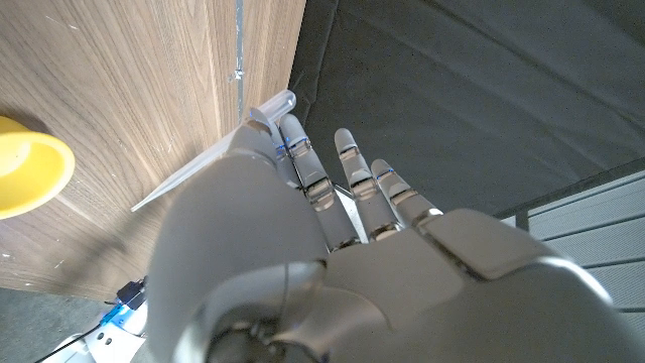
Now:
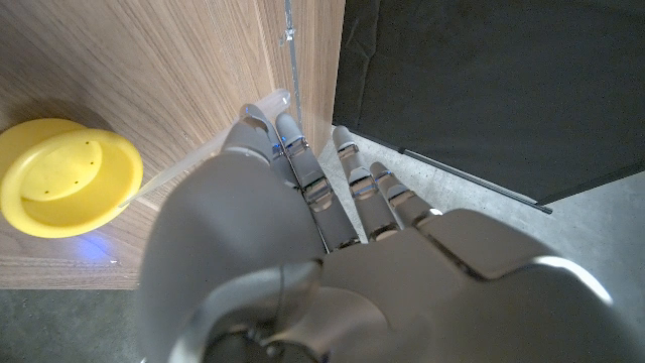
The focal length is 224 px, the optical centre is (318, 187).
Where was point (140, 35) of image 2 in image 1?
[97, 60]
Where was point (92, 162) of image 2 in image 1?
[17, 156]
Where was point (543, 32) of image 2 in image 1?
[425, 120]
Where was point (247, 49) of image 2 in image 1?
[196, 81]
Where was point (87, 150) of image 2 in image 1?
[15, 144]
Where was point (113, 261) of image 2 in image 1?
[6, 255]
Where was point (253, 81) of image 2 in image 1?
[198, 105]
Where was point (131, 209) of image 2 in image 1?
[45, 204]
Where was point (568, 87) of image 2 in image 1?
[441, 160]
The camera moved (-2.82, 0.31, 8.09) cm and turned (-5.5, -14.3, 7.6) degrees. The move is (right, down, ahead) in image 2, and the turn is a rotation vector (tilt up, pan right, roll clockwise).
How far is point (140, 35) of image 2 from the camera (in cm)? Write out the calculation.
Match in image 1: (97, 60)
Lens distortion: small, but non-square pixels can throw off triangulation
Depth ≈ 20.5 cm
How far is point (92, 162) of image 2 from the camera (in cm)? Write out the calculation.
Match in image 1: (17, 156)
Lens distortion: small
With the camera's turn undone = (17, 156) rotated by (5.5, 14.3, -7.6) degrees = (132, 172)
Parallax in x = 132 - 92 = 40 px
Pixels from centre = 132 - 318 = -186 px
Depth = (focal length · move right - pixels from centre · move ahead) / parallax = (224 · (-2.82) - (-186) · 8.09) / 40 = (-631.68 - (-1504.74)) / 40 = 873.06 / 40 = 21.8 cm
